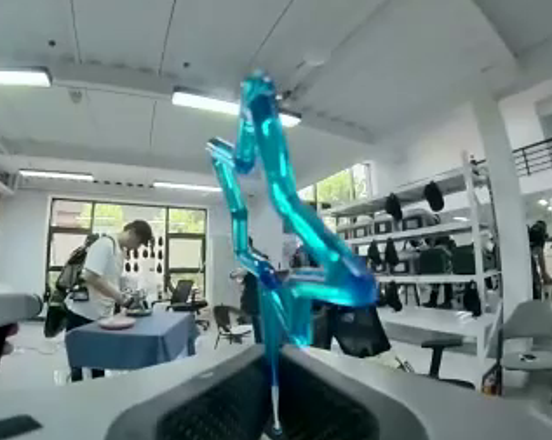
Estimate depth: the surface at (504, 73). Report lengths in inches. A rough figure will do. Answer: That's 71 inches.
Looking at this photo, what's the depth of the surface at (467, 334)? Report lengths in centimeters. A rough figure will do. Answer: I'd say 159 centimeters.
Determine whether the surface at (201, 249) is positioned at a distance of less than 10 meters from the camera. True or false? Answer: true
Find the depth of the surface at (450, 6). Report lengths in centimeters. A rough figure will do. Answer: That's 135 centimeters.
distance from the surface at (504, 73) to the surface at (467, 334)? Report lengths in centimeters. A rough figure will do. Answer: 234 centimeters
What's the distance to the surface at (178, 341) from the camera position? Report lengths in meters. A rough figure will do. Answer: I'd say 1.67 meters.
